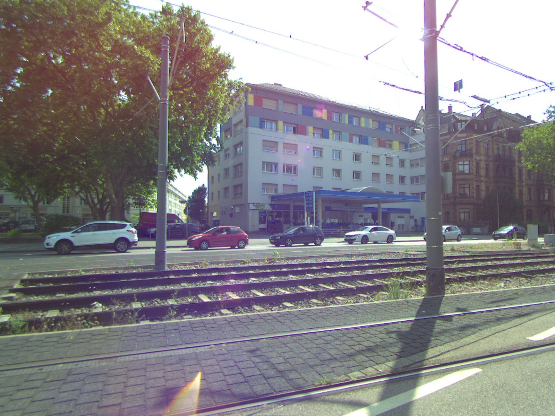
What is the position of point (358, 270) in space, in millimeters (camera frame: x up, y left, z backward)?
(-1975, -2648, -11177)

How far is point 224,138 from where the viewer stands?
51745mm

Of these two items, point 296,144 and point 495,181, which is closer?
point 296,144

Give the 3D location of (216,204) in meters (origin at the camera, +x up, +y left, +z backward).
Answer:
(0.62, 10.30, -57.44)

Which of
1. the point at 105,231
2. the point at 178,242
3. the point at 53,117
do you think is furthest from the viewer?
the point at 53,117

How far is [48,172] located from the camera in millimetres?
39155

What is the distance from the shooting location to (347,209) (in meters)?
52.2

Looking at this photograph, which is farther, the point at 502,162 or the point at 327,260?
the point at 502,162

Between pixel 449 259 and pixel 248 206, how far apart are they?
106ft

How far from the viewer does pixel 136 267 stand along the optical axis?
36.1 feet

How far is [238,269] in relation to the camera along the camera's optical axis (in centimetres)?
1122

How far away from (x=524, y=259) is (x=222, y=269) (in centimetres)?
1260

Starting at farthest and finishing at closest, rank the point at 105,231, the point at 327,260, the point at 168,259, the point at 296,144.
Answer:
the point at 296,144 > the point at 105,231 > the point at 327,260 > the point at 168,259

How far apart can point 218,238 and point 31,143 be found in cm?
2198

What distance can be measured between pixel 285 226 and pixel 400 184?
24257 mm

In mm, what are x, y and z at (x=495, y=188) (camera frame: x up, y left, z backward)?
(2691, -31523, -49505)

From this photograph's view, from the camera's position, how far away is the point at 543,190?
64.5 metres

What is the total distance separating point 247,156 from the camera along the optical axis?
1766 inches

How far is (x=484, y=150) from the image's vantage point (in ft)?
188

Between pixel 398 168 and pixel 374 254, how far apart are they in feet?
153

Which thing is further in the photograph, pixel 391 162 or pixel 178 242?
pixel 391 162

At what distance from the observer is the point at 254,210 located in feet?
149

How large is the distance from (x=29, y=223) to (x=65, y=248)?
4535cm
